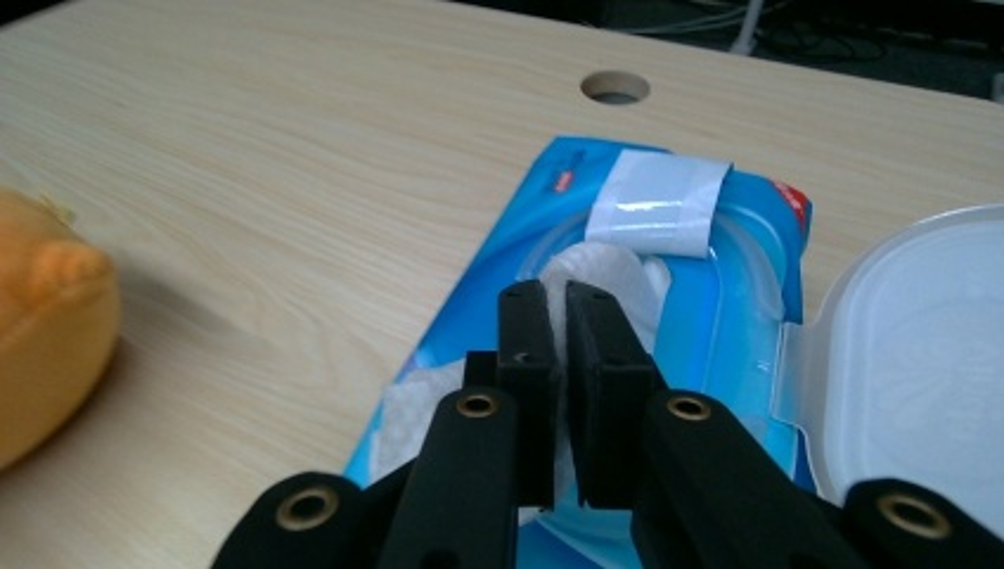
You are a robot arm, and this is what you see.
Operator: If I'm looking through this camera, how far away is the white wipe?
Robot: around 11.2cm
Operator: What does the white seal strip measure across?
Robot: around 3.6cm
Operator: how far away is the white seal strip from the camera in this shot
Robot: around 16.1cm
